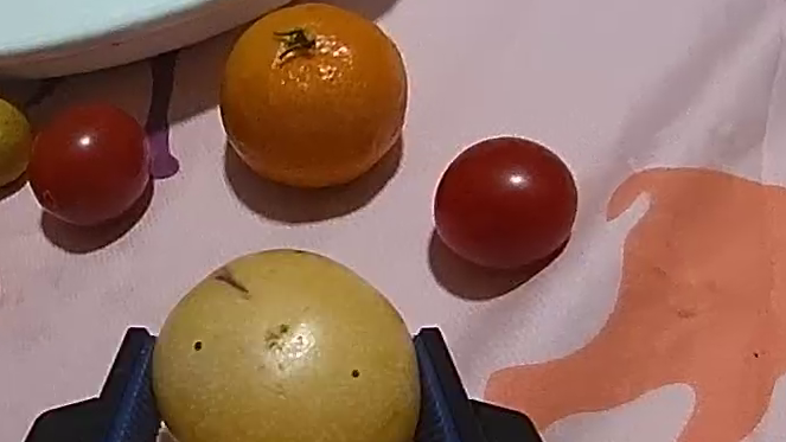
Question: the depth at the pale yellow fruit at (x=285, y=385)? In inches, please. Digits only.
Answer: 4.1

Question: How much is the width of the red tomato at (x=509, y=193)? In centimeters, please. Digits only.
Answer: 3.0

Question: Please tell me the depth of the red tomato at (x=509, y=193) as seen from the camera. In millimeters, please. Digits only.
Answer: 144

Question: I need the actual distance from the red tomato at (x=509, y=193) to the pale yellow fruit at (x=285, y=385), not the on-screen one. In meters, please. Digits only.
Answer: 0.066

